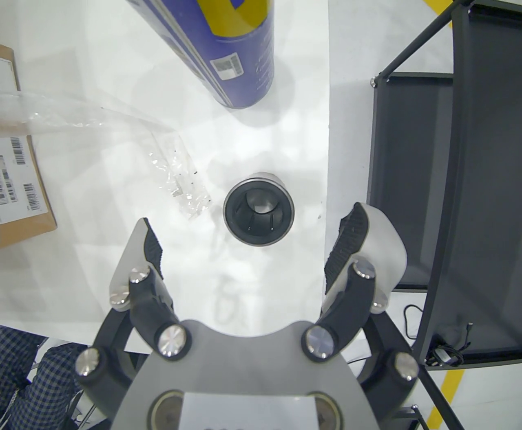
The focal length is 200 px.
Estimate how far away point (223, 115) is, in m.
0.193
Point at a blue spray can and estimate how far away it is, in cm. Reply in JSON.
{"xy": [229, 49], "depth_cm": 9.3}
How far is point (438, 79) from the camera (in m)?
0.602
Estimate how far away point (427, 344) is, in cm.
40.3
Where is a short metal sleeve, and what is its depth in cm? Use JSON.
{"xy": [258, 214], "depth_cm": 15.1}
